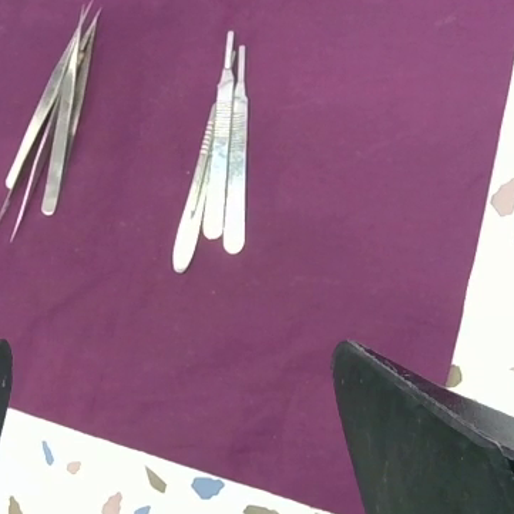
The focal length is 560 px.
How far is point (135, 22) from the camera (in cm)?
35.9
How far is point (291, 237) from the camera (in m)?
0.311
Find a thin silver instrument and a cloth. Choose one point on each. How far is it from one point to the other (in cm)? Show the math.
Thin silver instrument: at (237, 192), depth: about 32.3 cm
Cloth: at (382, 40), depth: about 30.8 cm
Offset across the image: about 11.4 cm
Depth offset = 32.3 - 30.8 = 1.5 cm
Total distance = sqrt(offset across the image^2 + depth offset^2) = sqrt(11.4^2 + 1.5^2) = 11.5 cm
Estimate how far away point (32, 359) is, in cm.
35.6
